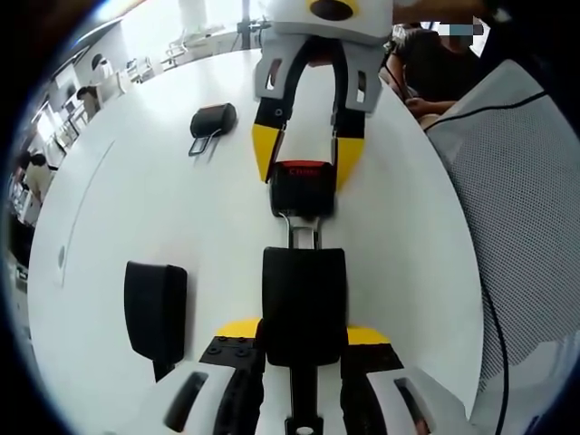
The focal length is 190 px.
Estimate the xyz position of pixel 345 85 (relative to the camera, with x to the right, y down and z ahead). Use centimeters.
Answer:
(3.5, -11.0, 11.1)

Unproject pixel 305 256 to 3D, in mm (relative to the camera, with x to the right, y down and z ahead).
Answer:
(4, 14, 108)

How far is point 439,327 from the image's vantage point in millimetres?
118

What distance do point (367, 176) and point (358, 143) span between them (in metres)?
0.048

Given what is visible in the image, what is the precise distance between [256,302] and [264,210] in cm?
7.1

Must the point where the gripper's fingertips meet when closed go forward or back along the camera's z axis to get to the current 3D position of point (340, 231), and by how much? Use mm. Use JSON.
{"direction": "forward", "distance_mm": 32}

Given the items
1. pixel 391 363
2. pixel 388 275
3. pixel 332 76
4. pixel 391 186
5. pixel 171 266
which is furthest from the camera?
pixel 332 76

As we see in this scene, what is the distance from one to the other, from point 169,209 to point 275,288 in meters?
0.131

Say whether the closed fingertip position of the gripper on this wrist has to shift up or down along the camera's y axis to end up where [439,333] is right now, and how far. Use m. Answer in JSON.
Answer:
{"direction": "down", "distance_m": 0.030}

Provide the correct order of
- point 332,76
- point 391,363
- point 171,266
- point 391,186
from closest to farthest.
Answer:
point 391,363
point 171,266
point 391,186
point 332,76

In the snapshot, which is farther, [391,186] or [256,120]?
[391,186]

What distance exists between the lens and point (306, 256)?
108mm

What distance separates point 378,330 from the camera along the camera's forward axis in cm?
12.0

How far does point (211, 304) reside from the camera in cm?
12.2

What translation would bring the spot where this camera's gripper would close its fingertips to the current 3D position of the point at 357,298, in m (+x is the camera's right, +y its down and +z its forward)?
(0.038, -0.010, 0.013)

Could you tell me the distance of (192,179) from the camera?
0.530 ft

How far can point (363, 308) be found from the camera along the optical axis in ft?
0.413

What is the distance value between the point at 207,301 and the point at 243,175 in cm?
11.2

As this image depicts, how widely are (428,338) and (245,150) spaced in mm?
244

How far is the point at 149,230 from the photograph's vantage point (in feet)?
0.458

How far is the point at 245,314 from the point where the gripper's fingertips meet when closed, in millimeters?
42

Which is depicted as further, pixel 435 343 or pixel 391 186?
pixel 391 186

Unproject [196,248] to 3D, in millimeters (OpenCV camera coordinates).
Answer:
(-82, 14, 136)

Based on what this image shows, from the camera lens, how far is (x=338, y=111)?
12.1 cm

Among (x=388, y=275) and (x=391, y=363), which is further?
(x=388, y=275)

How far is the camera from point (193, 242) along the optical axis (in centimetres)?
13.8

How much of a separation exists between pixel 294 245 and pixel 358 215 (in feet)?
0.192
